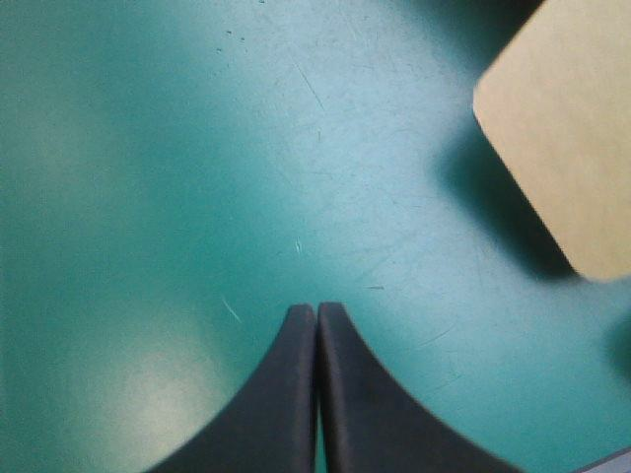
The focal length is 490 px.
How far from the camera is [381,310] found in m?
0.283

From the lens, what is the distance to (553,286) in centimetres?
27.8

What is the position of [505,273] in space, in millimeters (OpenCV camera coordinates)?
(111, 35, 281)

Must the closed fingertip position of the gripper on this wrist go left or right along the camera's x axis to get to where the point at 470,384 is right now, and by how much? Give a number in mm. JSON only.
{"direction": "right", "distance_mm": 87}

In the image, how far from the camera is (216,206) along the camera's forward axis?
303 millimetres

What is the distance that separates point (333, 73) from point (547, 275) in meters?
0.177

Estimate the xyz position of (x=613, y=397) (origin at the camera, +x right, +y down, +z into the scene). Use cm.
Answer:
(16.3, 10.0, 26.5)

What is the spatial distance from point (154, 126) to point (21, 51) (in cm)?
11.2

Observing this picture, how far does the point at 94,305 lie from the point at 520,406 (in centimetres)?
25.2

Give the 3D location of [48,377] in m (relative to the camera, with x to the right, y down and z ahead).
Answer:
(-0.156, 0.099, 0.294)

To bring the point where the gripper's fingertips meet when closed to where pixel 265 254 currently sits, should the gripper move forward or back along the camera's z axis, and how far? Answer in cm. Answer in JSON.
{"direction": "forward", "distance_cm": 17.5}

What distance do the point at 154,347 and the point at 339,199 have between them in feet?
0.464

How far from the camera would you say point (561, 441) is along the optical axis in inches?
10.35

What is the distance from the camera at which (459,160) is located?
11.66 inches

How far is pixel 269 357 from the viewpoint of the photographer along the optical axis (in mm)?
91

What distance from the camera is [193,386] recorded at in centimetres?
28.4

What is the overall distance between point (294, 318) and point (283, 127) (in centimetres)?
21.7

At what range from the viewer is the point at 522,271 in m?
0.281

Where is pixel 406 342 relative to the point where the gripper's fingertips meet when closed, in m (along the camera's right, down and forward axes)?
(0.053, 0.043, 0.159)

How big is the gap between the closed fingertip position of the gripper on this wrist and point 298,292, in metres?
0.170

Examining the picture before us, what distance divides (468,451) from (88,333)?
28.4cm

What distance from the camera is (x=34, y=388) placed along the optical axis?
0.293 meters
